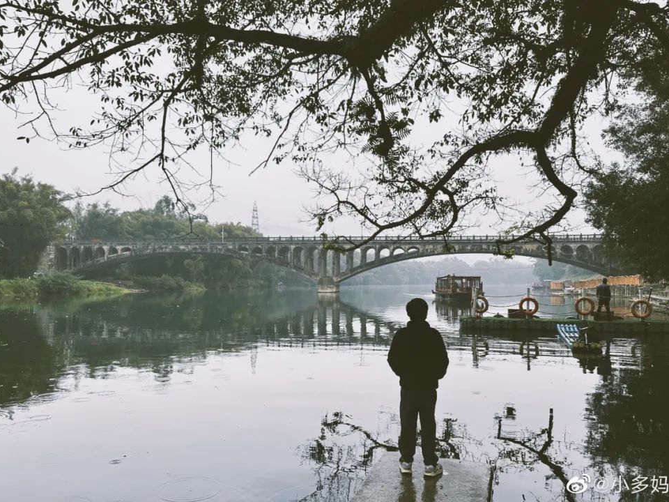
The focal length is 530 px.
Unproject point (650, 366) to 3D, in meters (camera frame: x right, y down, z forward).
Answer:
(8.33, 3.04, 13.78)

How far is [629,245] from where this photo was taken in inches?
701

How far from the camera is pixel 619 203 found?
719 inches

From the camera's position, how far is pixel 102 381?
42.6 ft

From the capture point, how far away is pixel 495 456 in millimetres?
7175

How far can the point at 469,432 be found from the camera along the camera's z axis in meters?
8.31

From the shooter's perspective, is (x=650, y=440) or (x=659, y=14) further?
(x=659, y=14)

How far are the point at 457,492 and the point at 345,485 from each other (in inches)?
62.3

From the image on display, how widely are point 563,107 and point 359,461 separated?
5490mm

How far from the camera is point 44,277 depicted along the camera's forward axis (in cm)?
6088

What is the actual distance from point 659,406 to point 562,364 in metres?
5.15

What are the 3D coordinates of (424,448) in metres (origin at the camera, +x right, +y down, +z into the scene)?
(0.98, 2.15, 5.71)

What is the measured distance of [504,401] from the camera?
10.4m

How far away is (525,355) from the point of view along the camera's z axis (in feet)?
53.6

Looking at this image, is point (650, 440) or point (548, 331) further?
point (548, 331)

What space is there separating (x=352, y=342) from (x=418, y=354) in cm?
1713

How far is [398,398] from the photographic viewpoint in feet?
36.2

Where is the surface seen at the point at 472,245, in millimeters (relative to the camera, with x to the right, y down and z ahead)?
(17896, -681, 68208)

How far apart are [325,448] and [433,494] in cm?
280

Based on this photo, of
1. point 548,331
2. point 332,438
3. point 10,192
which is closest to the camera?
point 332,438

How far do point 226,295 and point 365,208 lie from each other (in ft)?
225

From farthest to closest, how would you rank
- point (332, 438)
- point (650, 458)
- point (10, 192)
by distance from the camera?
point (10, 192) > point (332, 438) > point (650, 458)
